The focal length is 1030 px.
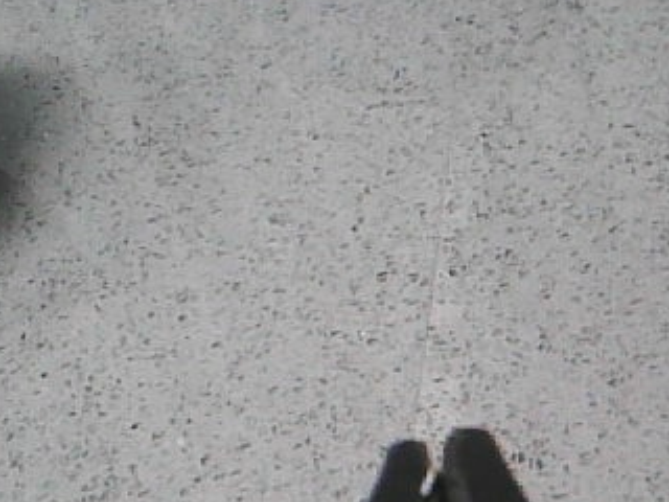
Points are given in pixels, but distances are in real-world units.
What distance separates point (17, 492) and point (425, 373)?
117mm

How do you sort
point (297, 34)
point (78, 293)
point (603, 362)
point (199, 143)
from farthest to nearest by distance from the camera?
point (297, 34) > point (199, 143) > point (78, 293) > point (603, 362)

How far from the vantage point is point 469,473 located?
101 mm

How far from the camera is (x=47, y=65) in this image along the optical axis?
0.422 metres

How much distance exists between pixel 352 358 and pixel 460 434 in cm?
18.7

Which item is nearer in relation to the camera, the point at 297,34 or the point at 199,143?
the point at 199,143

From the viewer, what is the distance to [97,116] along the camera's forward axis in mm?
395

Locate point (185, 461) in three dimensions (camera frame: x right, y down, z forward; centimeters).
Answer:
(-4.1, 5.8, 29.0)

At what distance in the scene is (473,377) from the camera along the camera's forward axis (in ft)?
0.943

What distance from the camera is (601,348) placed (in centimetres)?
28.5

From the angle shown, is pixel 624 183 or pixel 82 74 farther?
pixel 82 74

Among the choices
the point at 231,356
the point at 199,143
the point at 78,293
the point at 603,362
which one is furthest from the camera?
the point at 199,143

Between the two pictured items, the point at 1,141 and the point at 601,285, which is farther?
the point at 1,141

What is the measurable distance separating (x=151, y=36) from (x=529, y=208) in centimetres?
18.2

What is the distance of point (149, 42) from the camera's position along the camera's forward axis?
419 mm

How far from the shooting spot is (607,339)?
0.286 m

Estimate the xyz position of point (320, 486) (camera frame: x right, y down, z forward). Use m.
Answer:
(-0.003, 0.062, 0.276)

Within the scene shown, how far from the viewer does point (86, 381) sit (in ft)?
1.036

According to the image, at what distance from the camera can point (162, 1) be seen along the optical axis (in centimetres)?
43.6

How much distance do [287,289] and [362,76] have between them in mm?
99

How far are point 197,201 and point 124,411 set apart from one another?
0.081 meters

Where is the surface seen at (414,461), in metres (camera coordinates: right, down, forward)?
(0.008, 0.021, 0.104)

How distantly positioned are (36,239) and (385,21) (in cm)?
15.2
